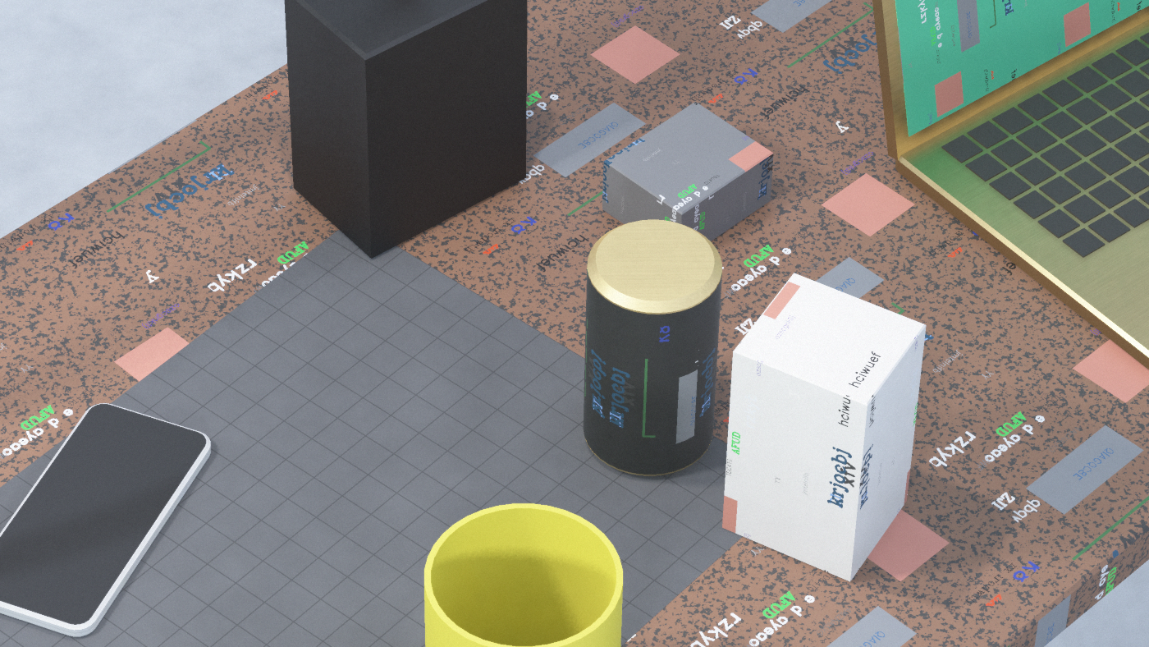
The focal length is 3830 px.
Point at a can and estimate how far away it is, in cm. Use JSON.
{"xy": [651, 346], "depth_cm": 186.2}
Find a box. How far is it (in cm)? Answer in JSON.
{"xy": [821, 425], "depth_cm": 182.0}
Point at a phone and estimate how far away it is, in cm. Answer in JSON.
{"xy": [94, 516], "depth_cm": 189.4}
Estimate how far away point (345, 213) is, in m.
2.040
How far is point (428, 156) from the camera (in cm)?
202.1
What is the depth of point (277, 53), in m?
3.100
